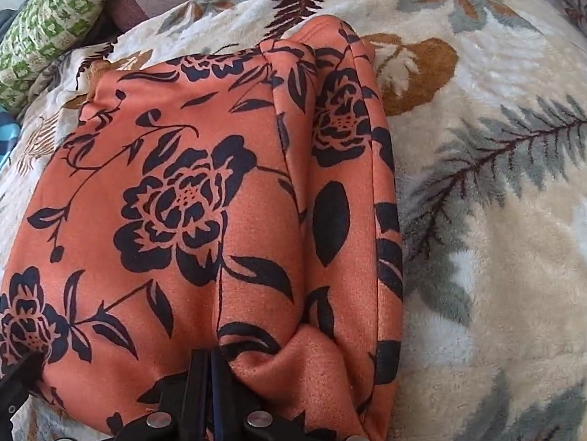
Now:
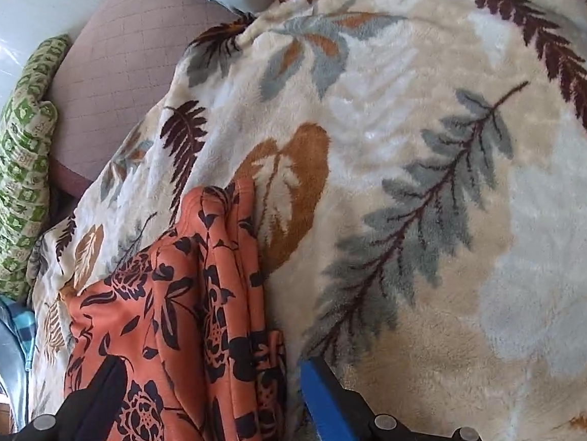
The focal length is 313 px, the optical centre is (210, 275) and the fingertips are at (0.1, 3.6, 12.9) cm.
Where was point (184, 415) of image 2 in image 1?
[288, 185]
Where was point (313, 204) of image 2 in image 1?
[434, 88]
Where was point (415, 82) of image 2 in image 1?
[537, 70]
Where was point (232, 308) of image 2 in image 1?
[375, 105]
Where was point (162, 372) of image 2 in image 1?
[266, 126]
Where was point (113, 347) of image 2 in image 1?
[164, 119]
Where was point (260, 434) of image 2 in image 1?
[399, 235]
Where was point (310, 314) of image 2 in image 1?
[431, 156]
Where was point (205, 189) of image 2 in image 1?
[341, 20]
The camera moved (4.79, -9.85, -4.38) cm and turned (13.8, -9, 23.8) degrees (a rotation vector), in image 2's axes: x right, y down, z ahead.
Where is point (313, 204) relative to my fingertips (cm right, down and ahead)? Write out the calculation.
Same point in image 1: (434, 88)
Lens distortion: too large to triangulate
Depth by eye: about 19.7 cm
Right of the camera: about 6.9 cm
Down from the camera: about -4.8 cm
From the fingertips = (right, down, depth) - fingertips = (6.9, -4.8, 19.7) - (0.1, 3.6, 12.9) = (6.8, -8.4, 6.8) cm
Would the fingertips close on that exact spot? no
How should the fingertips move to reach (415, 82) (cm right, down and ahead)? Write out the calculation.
Same point in image 1: (537, 70)
Lens distortion: too large to triangulate
Depth by eye: about 14.4 cm
Right of the camera: about 13.6 cm
Down from the camera: about -12.8 cm
From the fingertips = (right, down, depth) - fingertips = (13.6, -12.8, 14.4) - (0.1, 3.6, 12.9) = (13.5, -16.4, 1.5) cm
Would the fingertips close on that exact spot? no
